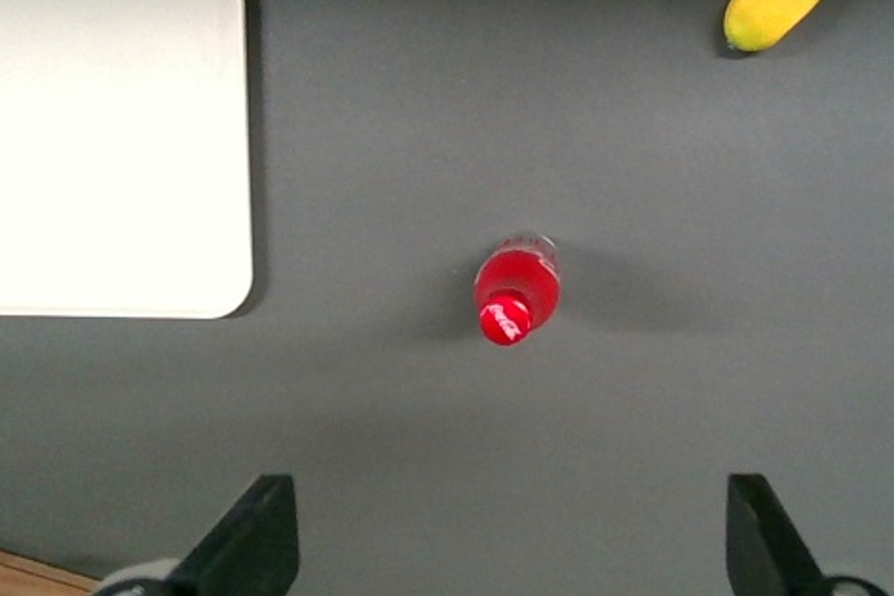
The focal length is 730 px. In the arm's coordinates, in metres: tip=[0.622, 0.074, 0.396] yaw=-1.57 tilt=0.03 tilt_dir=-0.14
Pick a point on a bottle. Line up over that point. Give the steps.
Bottle: pixel (517, 287)
Going straight down, the gripper lands at: (531, 297)
Offset right in the picture ≈ -0.008 m
Offset up in the picture ≈ 0.004 m
Picture right, in the arm's axes = (cos(yaw), sin(yaw)) = (cos(-1.57), sin(-1.57)) = (0.001, -1.000)
Picture up, in the arm's axes = (-sin(yaw), cos(yaw)) = (1.000, 0.001)
Move = offset right × picture right + offset up × picture up = -0.008 × (0.001, -1.000) + 0.004 × (1.000, 0.001) = (0.004, 0.008) m
New position = tip + move = (0.622, 0.074) + (0.004, 0.008) = (0.626, 0.082) m
Distance to move = √(0.004² + 0.008²) = 0.009 m
Already lined up (within 0.02 m)? 0.009 < 0.02, so yes
